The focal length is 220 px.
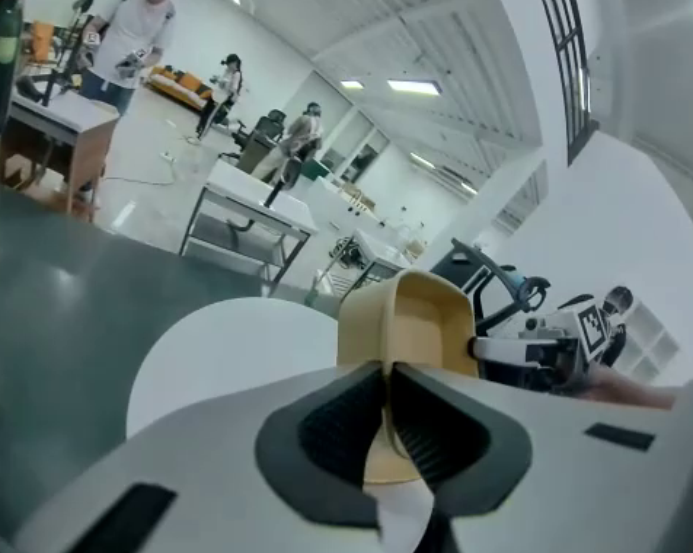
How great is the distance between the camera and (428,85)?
193.6 cm

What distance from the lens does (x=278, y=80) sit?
13.384ft

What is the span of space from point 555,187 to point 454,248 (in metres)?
2.09

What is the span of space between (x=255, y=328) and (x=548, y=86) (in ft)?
8.05

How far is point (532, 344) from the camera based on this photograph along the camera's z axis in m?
0.18

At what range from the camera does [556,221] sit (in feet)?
6.08

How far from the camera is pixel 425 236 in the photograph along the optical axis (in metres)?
5.51

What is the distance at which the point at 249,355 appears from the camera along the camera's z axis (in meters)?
0.35

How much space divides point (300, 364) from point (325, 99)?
6.20m

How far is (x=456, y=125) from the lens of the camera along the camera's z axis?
273.4 centimetres

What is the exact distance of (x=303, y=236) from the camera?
1394 millimetres

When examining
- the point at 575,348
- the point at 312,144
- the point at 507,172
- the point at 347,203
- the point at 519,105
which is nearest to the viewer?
the point at 575,348

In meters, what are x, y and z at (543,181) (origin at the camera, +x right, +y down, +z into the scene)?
(2.368, -1.153, 1.883)

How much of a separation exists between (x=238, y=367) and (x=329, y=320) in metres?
0.24

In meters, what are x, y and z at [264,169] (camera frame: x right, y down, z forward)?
(-1.168, -1.443, 2.813)

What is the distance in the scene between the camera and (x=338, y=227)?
436.4 cm

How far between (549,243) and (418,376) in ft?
9.68

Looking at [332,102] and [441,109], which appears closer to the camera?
[441,109]

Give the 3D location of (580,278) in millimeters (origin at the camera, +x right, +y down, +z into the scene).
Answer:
(2432, 74, 1556)

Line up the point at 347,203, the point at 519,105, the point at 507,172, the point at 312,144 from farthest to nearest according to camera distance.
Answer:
1. the point at 347,203
2. the point at 312,144
3. the point at 507,172
4. the point at 519,105

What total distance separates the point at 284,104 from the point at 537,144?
17.798 ft

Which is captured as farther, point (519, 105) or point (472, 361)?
point (519, 105)

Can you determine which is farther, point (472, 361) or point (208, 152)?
point (208, 152)
